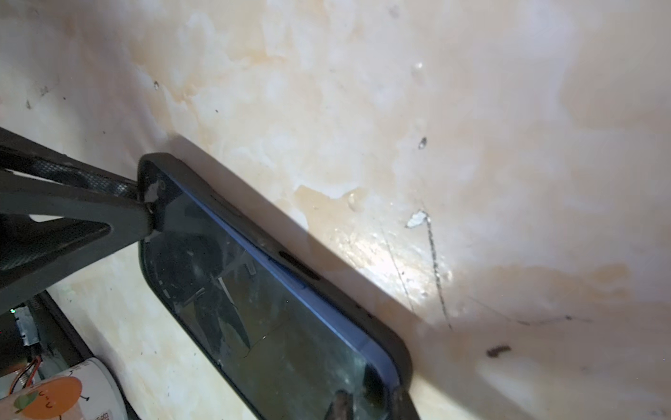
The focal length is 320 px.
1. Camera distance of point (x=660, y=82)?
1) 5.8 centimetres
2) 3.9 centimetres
1
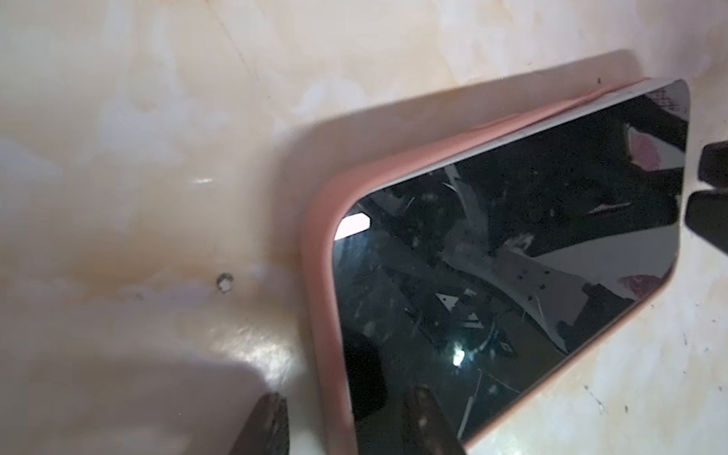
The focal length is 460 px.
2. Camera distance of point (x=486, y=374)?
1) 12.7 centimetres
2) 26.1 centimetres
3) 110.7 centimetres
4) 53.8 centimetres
1
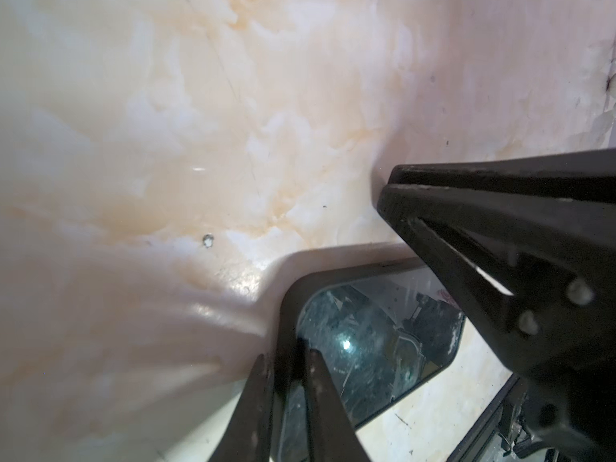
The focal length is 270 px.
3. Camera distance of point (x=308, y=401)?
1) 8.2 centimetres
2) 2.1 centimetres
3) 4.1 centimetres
1
